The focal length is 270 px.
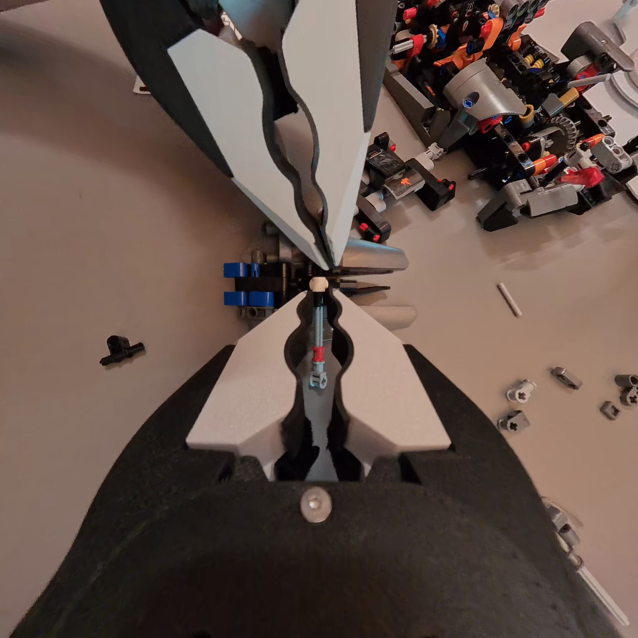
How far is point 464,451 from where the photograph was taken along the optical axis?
0.204 feet

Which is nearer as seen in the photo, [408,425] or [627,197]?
[408,425]

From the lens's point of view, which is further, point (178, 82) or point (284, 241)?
point (284, 241)

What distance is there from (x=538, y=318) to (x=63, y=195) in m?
0.34

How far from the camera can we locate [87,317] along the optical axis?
169mm

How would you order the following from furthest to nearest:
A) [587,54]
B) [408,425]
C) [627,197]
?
[627,197] → [587,54] → [408,425]

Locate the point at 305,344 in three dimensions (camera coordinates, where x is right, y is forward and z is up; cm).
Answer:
(-0.6, 10.9, -1.1)

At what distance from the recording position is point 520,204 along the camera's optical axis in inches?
6.26

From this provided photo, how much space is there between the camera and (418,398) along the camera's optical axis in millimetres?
75

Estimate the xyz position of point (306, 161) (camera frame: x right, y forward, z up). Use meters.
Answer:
(-0.009, 0.201, 0.118)

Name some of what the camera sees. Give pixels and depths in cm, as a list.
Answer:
- tan table (103, 207): 18.8 cm
- thin grey axle (319, 328): 15.1 cm
- loose black connector (121, 349): 15.8 cm

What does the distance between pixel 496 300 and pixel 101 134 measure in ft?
1.02

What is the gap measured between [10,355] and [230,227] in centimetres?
15.4

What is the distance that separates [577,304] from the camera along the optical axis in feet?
0.58

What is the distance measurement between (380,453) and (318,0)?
131mm

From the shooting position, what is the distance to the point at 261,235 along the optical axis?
0.577 ft

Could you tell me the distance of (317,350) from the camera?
0.15m

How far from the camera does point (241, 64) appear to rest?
0.295 feet
